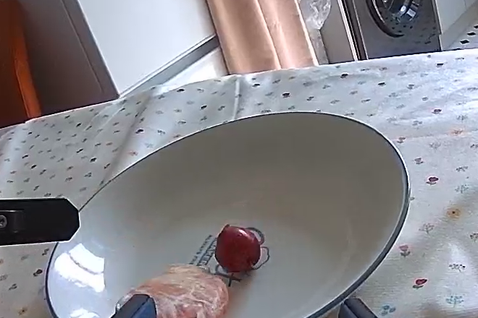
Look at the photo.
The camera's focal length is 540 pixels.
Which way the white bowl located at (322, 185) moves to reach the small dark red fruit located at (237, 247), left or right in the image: left.
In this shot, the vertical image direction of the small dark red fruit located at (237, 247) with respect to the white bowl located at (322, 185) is down.
